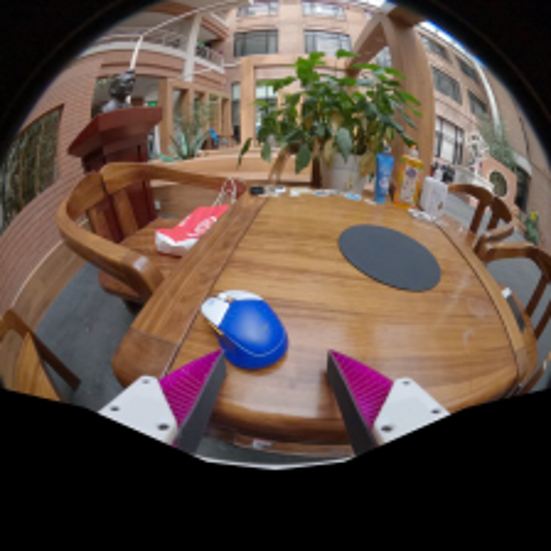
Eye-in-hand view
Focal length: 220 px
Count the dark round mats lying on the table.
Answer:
One
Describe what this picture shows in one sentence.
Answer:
A gripper with pink-padded fingers reaches toward a wooden table holding a blue and white computer mouse, a dark round mat, a potted plant and a few bottles, with wooden chairs around it and a brick building behind.
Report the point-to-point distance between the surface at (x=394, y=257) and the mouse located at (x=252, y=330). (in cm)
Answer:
29.4 centimeters
